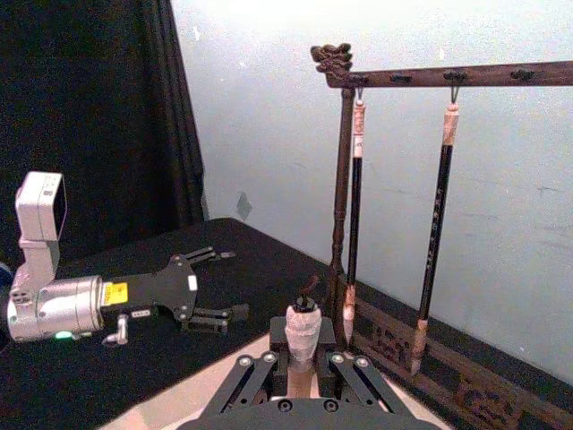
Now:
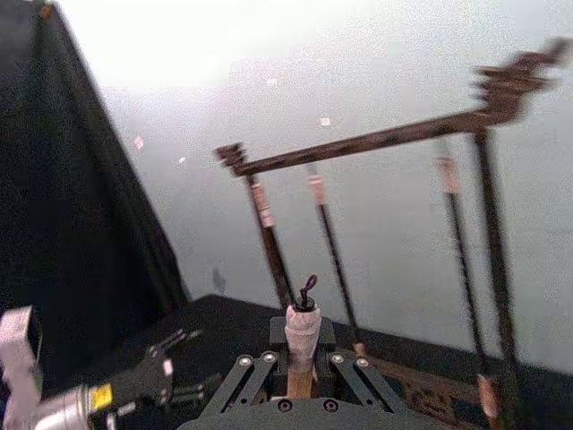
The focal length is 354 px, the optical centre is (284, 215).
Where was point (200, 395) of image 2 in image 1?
[224, 322]
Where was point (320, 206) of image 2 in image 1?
[447, 147]
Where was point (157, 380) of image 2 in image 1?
[178, 293]
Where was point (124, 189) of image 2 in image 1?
[167, 82]
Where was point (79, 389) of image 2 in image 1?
[94, 278]
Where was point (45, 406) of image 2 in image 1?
[57, 286]
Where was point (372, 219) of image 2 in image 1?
[454, 186]
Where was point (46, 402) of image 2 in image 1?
[59, 283]
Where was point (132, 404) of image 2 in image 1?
[148, 311]
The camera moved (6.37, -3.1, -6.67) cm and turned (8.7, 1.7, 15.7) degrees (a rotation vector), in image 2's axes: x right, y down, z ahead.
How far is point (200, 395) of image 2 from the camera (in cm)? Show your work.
Match in image 1: (224, 322)
Lens distortion: small
Without the rotation = (224, 322) rotated by (-8.7, -1.7, -15.7) degrees = (250, 399)
Parallax in x = 250 − 200 = 50 px
Pixels from centre = 250 − 284 = -34 px
Depth = (focal length × move right − pixels from centre × move ahead) ÷ parallax = (354 × 6.37 − (-34) × (-6.67)) ÷ 50 = (2254.98 − 226.78) ÷ 50 = 2028.2 ÷ 50 = 40.6 cm
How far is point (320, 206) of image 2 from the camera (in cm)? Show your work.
Match in image 1: (447, 147)
Lens distortion: small
Without the rotation = (447, 147) rotated by (-8.7, -1.7, -15.7) degrees = (414, 163)
Parallax in x = 414 − 320 = 94 px
Pixels from centre = 414 − 284 = 130 px
Depth = (focal length × move right − pixels from centre × move ahead) ÷ parallax = (354 × 6.37 − 130 × (-6.67)) ÷ 94 = (2254.98 − (-867.1)) ÷ 94 = 3122.08 ÷ 94 = 33.2 cm
